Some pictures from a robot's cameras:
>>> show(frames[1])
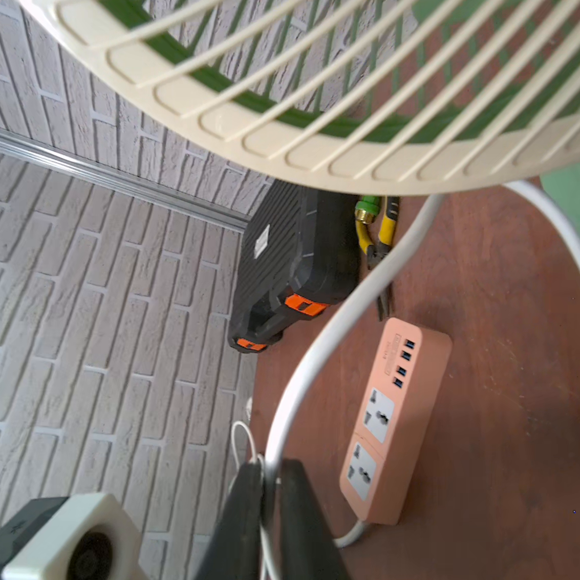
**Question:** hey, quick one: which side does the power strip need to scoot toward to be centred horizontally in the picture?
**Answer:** left

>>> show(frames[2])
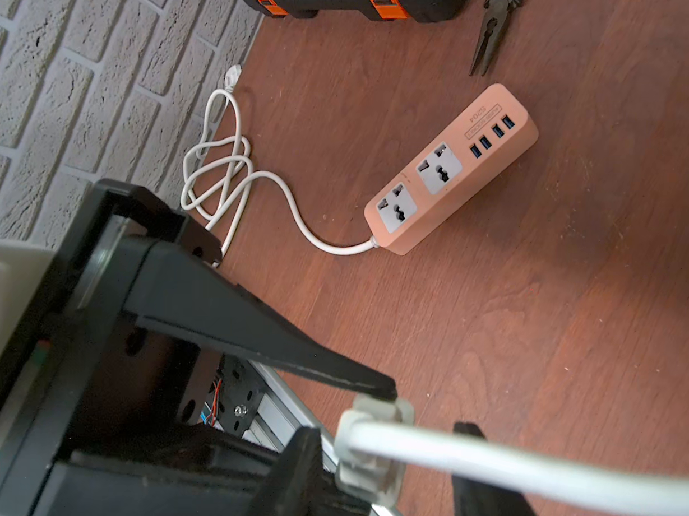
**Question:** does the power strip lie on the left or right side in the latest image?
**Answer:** right

